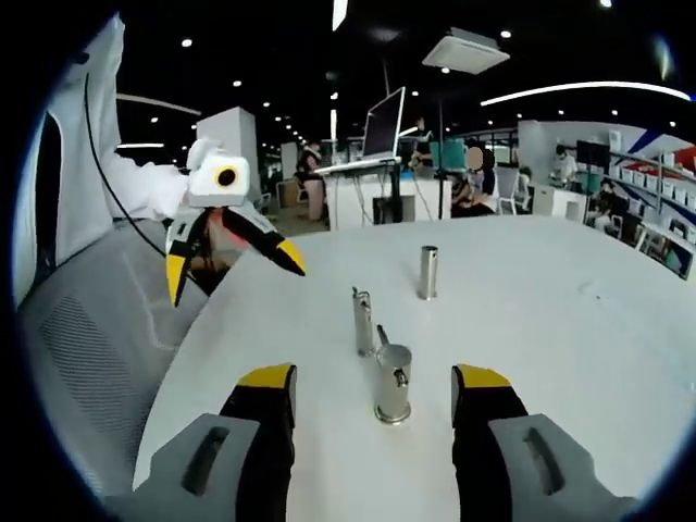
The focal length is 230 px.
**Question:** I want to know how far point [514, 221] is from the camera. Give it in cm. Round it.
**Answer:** 61 cm.

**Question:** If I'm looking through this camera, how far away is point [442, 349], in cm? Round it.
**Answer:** 20 cm.

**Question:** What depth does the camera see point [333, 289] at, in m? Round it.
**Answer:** 0.32 m.

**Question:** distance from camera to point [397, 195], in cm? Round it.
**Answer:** 90 cm.

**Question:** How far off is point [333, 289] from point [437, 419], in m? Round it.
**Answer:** 0.22 m.

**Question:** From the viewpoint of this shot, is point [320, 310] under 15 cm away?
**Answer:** No.

